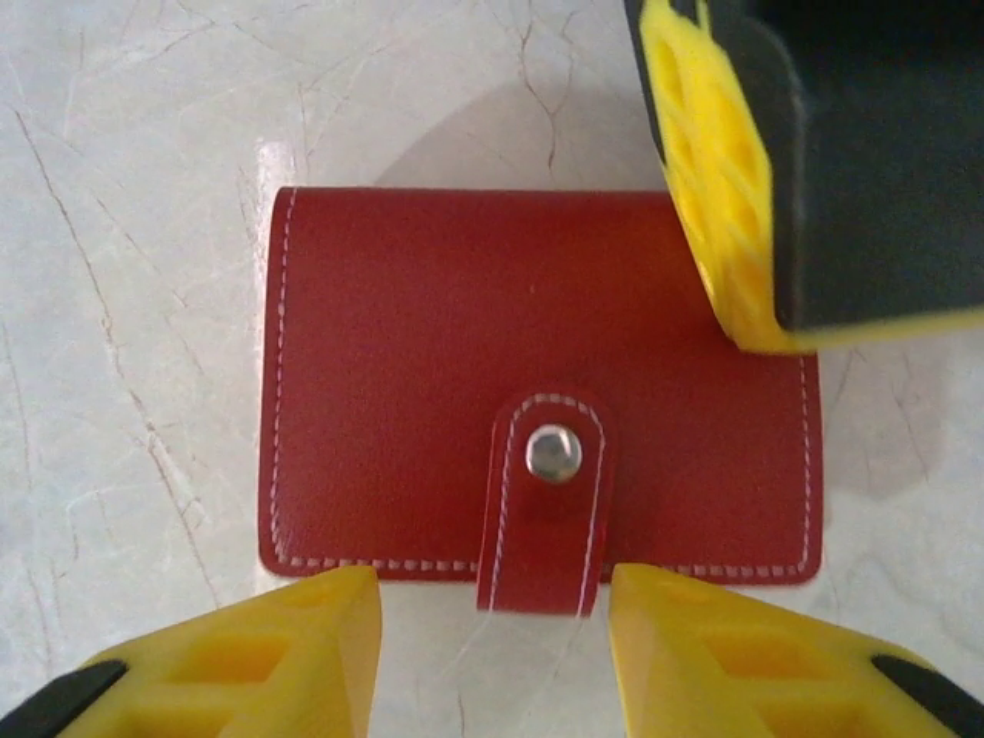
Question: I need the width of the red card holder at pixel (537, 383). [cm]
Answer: 10.2 cm

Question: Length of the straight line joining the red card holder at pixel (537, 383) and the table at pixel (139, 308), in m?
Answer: It's about 0.094 m.

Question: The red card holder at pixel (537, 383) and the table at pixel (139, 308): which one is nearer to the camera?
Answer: Pretty sure it's the red card holder.

